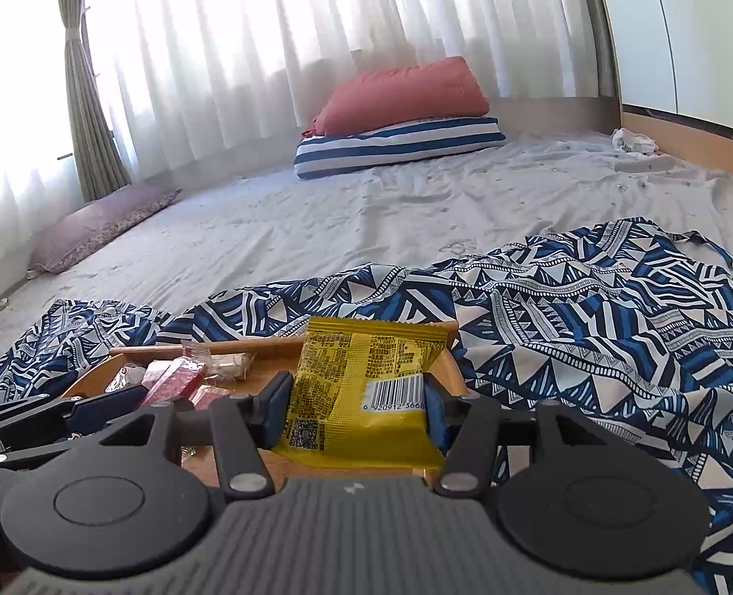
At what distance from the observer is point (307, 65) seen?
1196mm

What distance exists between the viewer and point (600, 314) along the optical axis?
0.28 m

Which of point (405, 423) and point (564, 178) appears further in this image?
point (564, 178)

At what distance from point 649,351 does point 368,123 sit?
3.287ft

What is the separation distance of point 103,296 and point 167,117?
112.5 centimetres

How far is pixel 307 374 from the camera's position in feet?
0.46

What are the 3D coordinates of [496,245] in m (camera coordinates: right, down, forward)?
(0.167, -0.066, 0.444)

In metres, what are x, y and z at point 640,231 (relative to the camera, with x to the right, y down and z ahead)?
(0.366, -0.085, 0.376)

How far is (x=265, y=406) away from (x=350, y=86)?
3.921 feet

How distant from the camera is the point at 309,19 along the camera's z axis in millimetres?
1083

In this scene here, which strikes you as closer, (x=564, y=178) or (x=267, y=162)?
(x=564, y=178)

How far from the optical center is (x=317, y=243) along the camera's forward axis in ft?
1.88

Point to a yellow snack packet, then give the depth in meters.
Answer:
[360,385], 0.135 meters

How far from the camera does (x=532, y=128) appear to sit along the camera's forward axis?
1.23 metres

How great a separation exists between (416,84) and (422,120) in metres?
0.13

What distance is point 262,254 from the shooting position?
0.59 meters

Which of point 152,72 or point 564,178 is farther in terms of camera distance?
point 152,72

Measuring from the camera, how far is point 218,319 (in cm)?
39.3
